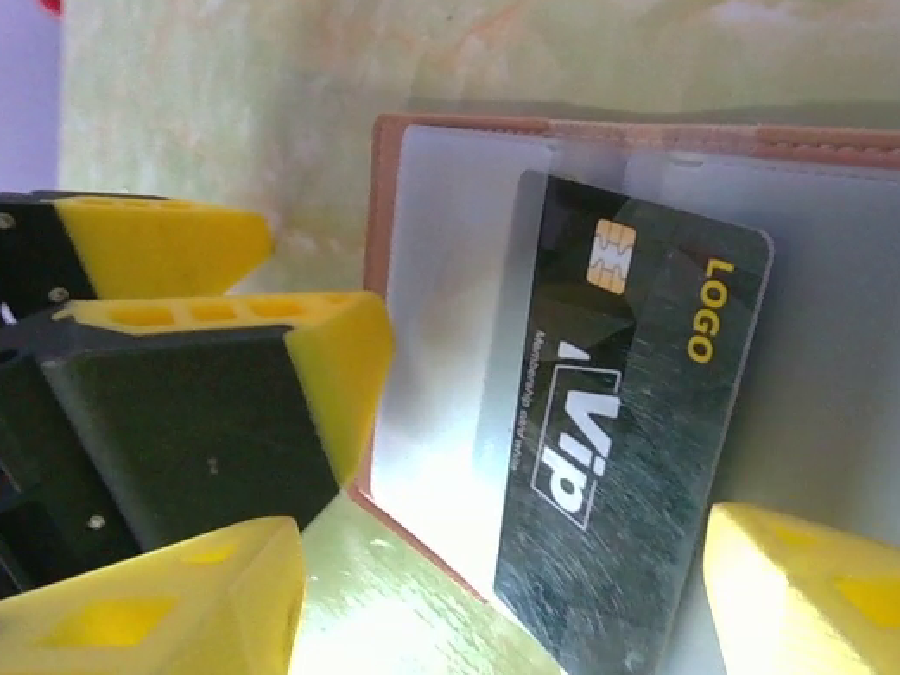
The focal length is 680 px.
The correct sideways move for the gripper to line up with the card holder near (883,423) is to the right.
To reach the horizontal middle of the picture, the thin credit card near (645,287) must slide left.
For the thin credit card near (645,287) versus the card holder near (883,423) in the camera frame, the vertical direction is up.
